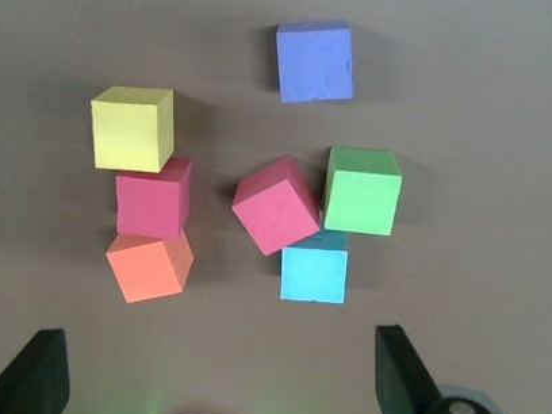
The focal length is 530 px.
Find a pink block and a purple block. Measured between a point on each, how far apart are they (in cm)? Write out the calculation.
Pink block: pixel (273, 202), depth ~ 47.1 cm
Purple block: pixel (315, 56), depth ~ 42.4 cm
Difference across the image ~ 12.8 cm
Depth difference = 47.1 - 42.4 = 4.7 cm
Straight-line distance = sqrt(difference across the image**2 + depth difference**2) = sqrt(12.8**2 + 4.7**2) = 13.6 cm
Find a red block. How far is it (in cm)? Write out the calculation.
Pixel: (150, 268)
Edges: (113, 268), (190, 267)
Apparent size = sqrt((190 - 113)**2 + (268 - 267)**2) = 77 px
Real size ~ 7.6 cm
Distance from the camera = focal length * real size / apparent size = 530 * 7.6 / 77 = 52.3 cm
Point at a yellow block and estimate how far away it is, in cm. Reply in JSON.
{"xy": [133, 119], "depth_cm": 45.4}
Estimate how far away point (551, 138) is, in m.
0.486
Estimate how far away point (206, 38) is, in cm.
48.4
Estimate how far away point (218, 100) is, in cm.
50.4
